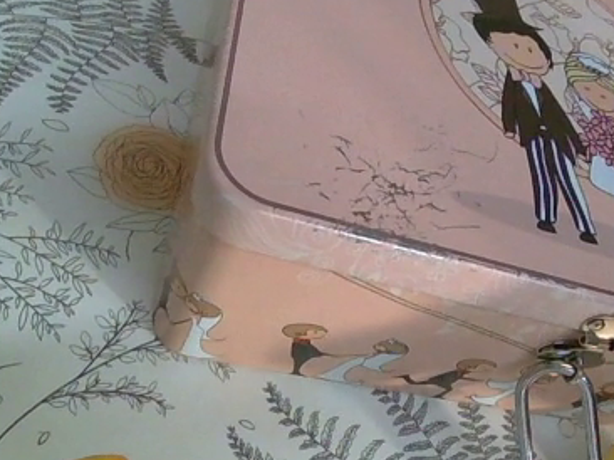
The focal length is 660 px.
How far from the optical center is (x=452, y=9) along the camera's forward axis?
220 mm

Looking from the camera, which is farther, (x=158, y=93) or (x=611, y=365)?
(x=158, y=93)

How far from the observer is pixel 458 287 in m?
0.167

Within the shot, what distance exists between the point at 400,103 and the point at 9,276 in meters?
0.129

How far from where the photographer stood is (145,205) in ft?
0.777

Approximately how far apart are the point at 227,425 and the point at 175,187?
90 mm

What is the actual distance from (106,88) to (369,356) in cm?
14.6

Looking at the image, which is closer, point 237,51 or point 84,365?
point 237,51

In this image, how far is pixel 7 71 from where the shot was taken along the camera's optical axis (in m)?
0.248

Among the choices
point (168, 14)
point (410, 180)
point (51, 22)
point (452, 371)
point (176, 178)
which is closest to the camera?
point (410, 180)

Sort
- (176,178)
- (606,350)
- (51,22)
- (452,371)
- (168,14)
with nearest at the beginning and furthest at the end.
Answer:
1. (606,350)
2. (452,371)
3. (176,178)
4. (51,22)
5. (168,14)

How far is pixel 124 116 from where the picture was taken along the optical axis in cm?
25.6

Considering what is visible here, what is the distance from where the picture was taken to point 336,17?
194mm

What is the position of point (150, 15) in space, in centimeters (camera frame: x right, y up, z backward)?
(-6.8, 9.3, -29.1)

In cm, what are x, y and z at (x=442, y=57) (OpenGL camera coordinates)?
(4.2, 5.4, -20.3)

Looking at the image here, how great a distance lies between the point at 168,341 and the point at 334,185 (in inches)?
3.29

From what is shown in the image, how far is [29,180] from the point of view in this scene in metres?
0.226

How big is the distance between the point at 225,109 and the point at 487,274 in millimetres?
76

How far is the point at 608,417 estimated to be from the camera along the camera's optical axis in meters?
0.246

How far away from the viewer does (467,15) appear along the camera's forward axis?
22.2 cm

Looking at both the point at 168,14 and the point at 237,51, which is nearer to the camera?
the point at 237,51

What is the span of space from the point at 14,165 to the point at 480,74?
0.158m

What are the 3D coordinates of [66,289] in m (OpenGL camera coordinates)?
(-0.075, -0.019, -0.210)
